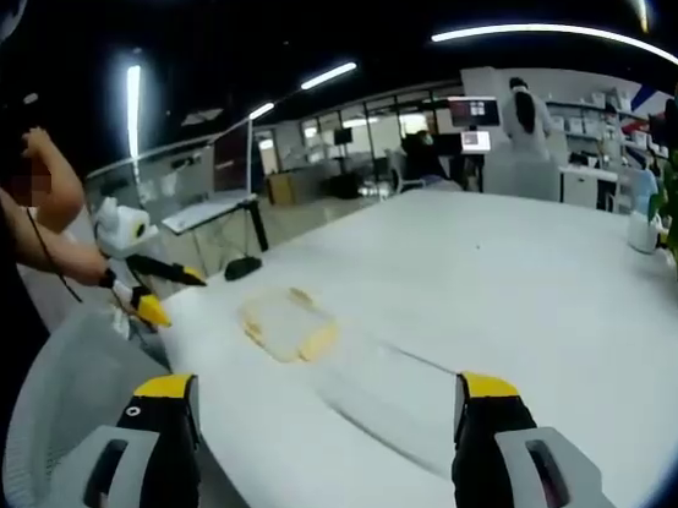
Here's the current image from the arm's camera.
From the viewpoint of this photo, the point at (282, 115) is 496.8 centimeters away.
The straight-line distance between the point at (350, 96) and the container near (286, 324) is 547.3 centimeters.
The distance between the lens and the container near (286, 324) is 38.2 centimeters.
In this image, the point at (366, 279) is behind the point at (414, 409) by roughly 26.3 centimeters.
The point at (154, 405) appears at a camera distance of 6.4 centimeters.
